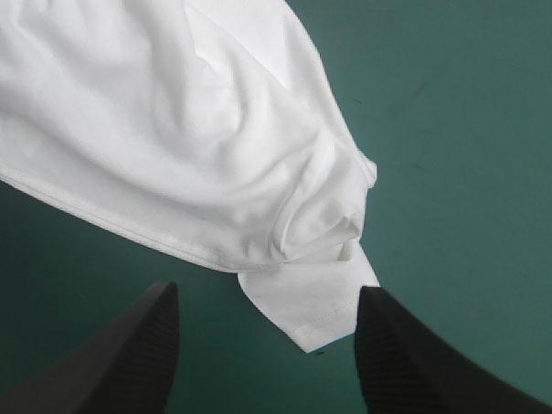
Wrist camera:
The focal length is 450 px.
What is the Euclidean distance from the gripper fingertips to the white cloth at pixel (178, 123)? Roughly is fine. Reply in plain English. Around 159 millimeters, I'd say.
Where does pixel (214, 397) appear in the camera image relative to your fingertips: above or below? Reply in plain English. Pixel (214, 397) appears below the fingertips in the camera image.
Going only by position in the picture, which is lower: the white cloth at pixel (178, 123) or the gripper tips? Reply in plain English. The gripper tips are lower in the picture.
